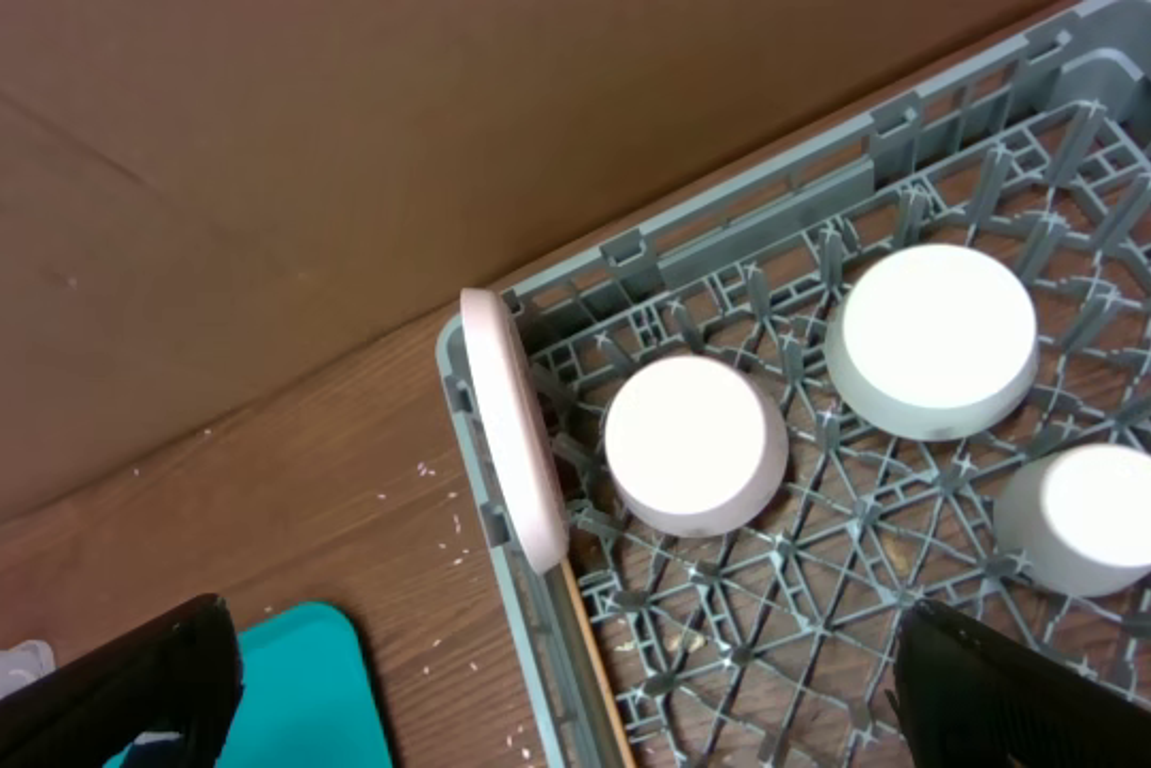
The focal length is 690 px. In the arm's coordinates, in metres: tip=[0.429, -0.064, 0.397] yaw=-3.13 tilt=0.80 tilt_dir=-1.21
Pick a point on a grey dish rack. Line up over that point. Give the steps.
Grey dish rack: pixel (785, 619)
Going straight down, the gripper lands at: (763, 610)
Offset right in the image ≈ 0.013 m
Offset up in the image ≈ -0.006 m
Image right, in the arm's axes = (cos(yaw), sin(yaw)) = (cos(-3.13), sin(-3.13)) = (-1.000, -0.012)
Image up, in the arm's axes = (-sin(yaw), cos(yaw)) = (0.012, -1.000)
Move = offset right × image right + offset up × image up = 0.013 × (-1.000, -0.012) + (-0.006) × (0.012, -1.000) = (-0.013, 0.006) m
Goal = tip + move = (0.429, -0.064) + (-0.013, 0.006) = (0.416, -0.058) m
Distance to move = √((-0.013)² + 0.006²) = 0.014 m
Lined up already (within 0.02 m)? 0.014 < 0.02, so yes
